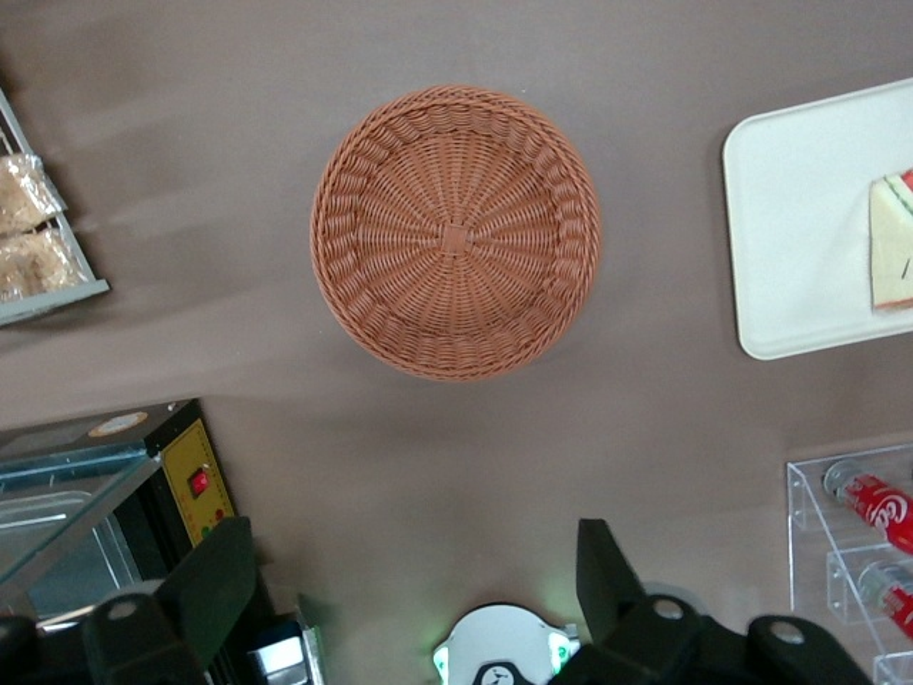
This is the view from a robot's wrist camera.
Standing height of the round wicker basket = 5.9 cm.
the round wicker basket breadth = 28.8 cm.
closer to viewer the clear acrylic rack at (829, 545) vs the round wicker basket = The round wicker basket.
